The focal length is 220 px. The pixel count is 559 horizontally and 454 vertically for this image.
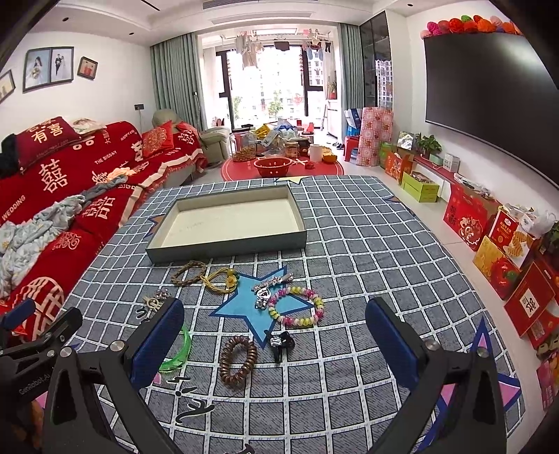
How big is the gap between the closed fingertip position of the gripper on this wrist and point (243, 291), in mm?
181

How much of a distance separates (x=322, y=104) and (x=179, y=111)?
10.146 feet

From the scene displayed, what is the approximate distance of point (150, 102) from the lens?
8.128ft

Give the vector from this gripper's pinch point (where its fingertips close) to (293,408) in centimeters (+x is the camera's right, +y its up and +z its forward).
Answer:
(1.9, -13.1, 3.4)

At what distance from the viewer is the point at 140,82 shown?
2.088 m

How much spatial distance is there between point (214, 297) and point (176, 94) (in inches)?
145.28

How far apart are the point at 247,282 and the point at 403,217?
1.204ft

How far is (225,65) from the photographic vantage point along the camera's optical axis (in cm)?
344.9

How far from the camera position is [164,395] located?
0.553ft

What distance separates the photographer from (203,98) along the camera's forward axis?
2.810 metres

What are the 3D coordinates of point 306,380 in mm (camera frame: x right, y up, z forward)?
(35, -149, 189)

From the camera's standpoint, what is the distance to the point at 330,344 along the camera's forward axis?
0.221 metres

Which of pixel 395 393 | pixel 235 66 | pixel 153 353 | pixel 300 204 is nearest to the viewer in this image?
pixel 153 353

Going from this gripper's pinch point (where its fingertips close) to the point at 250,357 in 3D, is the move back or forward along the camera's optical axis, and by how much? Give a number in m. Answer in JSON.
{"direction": "forward", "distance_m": 0.077}

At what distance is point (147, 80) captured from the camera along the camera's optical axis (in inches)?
89.50

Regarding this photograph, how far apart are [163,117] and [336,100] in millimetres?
3060

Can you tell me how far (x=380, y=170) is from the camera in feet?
7.660

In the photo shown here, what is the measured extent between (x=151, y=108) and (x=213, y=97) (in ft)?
4.935

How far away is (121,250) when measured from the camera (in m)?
0.407

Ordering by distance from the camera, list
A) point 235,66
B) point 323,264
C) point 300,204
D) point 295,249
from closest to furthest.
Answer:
point 323,264 → point 295,249 → point 300,204 → point 235,66

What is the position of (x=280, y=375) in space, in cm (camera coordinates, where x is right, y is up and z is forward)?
(0.7, -14.5, 19.5)

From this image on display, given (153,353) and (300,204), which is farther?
(300,204)

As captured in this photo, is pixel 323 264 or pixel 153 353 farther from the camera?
pixel 323 264

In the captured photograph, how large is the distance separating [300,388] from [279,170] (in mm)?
877

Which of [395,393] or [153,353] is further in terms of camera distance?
[395,393]

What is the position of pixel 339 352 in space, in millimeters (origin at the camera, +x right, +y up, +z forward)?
(74, -128, 210)

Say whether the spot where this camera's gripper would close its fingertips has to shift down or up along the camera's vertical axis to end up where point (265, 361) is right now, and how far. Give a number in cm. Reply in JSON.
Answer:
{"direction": "down", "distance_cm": 10.0}
